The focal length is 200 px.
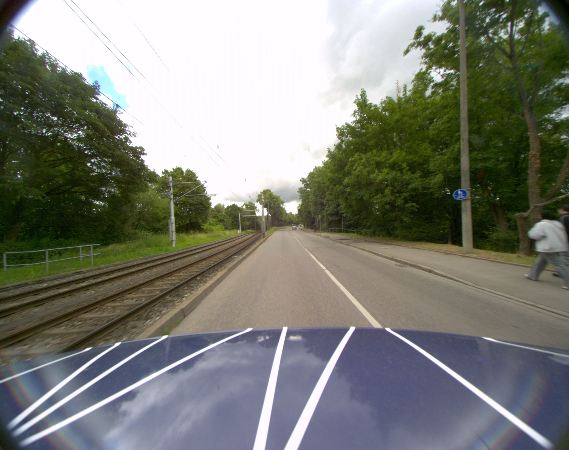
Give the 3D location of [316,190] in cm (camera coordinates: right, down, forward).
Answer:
(682, -803, 4391)

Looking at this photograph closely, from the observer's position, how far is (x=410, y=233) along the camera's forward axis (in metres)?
13.7

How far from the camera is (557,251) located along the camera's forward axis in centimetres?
415

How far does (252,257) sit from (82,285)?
688cm

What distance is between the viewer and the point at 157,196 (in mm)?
26760

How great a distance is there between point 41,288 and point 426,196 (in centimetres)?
1906

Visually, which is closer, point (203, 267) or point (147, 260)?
point (203, 267)

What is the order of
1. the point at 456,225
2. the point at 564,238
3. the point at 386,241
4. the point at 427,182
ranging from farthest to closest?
1. the point at 456,225
2. the point at 386,241
3. the point at 427,182
4. the point at 564,238

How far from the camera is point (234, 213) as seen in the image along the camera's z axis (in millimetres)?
78036

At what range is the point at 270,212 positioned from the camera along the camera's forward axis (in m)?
75.5

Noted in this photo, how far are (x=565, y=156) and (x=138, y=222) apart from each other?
118 ft

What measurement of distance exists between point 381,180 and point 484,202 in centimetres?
524

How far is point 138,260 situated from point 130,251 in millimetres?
2193

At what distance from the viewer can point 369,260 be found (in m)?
9.94

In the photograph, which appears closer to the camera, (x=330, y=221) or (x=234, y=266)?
(x=234, y=266)

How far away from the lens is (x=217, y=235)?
39.6m

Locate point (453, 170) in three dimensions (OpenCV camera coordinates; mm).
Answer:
(8660, -2905, 10331)

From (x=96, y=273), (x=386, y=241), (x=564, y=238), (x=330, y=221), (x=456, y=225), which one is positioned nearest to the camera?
(x=564, y=238)

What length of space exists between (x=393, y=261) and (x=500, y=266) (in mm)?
3273

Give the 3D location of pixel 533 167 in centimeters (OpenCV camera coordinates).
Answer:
(1037, -249, 837)

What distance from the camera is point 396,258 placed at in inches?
369

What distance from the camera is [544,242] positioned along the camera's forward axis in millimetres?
4286

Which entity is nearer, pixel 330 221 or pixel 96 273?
pixel 96 273
